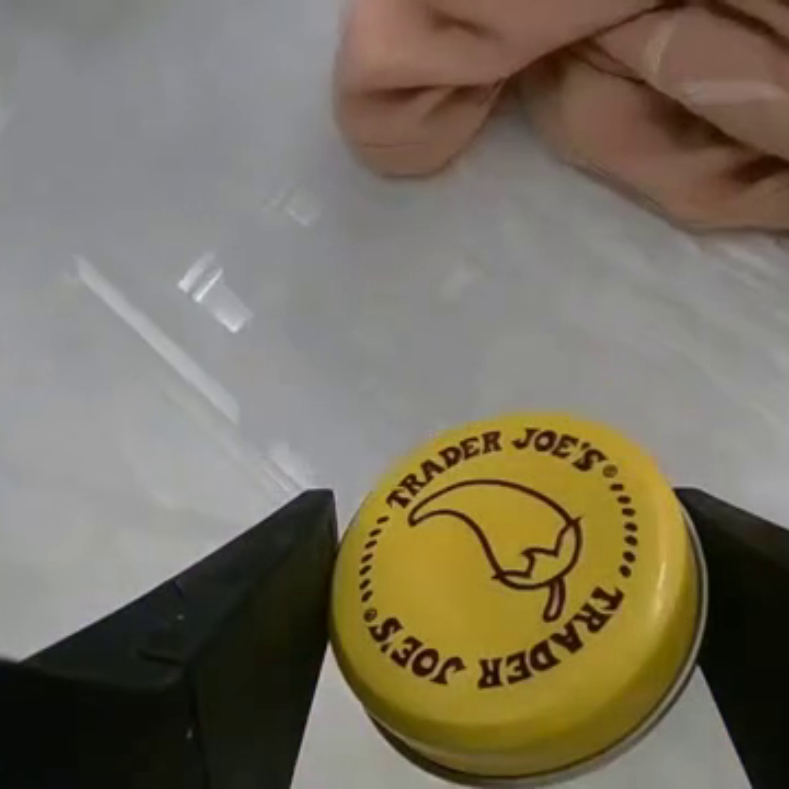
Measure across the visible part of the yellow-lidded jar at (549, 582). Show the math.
Actual size ≈ 4.5 cm
Endpoints: (349, 683), (686, 515)
Size in the image = sqrt((686 - 349)^2 + (683 - 515)^2) = 377 px
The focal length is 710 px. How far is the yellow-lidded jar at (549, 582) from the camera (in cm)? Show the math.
Depth = focal length * actual size / size in the image = 710 * 4.5 / 377 = 8.5 cm
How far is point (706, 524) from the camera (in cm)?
9.2
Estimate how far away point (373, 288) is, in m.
0.27
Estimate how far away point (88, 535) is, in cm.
27.6
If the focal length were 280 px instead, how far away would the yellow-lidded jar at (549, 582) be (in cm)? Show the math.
Depth = focal length * actual size / size in the image = 280 * 4.5 / 377 = 3.3 cm
